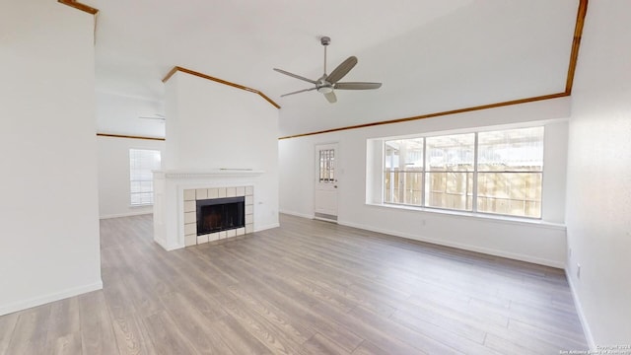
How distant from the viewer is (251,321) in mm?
2076

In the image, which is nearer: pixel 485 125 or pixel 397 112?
pixel 485 125

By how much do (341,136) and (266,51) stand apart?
9.84 feet

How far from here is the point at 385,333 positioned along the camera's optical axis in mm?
1934

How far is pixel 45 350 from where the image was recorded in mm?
1740

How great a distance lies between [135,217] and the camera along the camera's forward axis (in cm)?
660

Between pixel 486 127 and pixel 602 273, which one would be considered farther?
pixel 486 127

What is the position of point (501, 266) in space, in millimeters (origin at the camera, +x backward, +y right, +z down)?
(-3332, 2610, 1253)

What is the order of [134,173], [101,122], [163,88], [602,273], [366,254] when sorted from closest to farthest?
1. [602,273]
2. [366,254]
3. [163,88]
4. [101,122]
5. [134,173]

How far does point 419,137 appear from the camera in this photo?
5012 mm

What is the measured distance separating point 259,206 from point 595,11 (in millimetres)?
5289

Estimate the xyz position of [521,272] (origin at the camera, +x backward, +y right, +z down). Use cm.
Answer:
(-314, 272, 126)

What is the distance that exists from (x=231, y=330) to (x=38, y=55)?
3228 millimetres

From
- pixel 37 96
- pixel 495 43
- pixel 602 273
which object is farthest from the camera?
pixel 495 43

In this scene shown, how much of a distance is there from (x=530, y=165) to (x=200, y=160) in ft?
18.4

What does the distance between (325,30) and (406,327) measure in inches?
131

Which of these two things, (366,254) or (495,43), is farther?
(366,254)

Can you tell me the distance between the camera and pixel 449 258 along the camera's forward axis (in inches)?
143

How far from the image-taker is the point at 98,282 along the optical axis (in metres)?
2.66

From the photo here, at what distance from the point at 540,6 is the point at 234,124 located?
464cm

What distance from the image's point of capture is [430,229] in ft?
14.8

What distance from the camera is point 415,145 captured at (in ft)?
17.0

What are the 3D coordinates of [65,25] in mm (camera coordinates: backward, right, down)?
(-2486, -2619, -1596)
